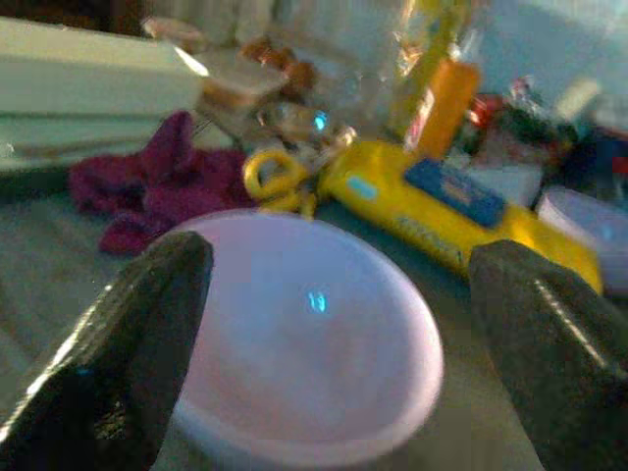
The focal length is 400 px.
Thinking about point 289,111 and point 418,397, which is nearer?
point 418,397

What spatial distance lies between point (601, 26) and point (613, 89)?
0.082 metres

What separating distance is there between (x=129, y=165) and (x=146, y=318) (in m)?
0.249

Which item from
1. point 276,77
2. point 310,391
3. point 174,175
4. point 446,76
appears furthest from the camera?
point 276,77

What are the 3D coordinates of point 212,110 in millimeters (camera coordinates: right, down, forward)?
(-110, -131, 435)

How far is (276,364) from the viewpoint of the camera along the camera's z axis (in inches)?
8.46

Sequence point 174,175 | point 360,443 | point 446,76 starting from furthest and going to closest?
point 446,76
point 174,175
point 360,443

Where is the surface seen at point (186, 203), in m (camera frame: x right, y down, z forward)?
(-0.082, -0.017, 0.260)

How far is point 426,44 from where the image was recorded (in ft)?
1.836

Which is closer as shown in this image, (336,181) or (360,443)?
(360,443)

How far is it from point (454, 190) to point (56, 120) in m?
0.332

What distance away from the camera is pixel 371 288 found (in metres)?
0.225

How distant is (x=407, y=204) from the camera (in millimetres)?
325

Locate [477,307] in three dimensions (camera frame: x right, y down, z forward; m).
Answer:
(0.039, 0.019, 0.094)

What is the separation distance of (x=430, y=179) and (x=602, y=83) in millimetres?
329

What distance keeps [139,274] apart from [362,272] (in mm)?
167

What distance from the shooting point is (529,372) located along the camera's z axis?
7.4 cm

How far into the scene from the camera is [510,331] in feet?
0.262

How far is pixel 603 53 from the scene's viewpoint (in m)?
0.491

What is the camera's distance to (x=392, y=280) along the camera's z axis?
0.718 ft

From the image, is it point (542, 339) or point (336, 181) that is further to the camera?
point (336, 181)

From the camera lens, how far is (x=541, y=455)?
2.83 inches

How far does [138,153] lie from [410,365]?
0.780 ft
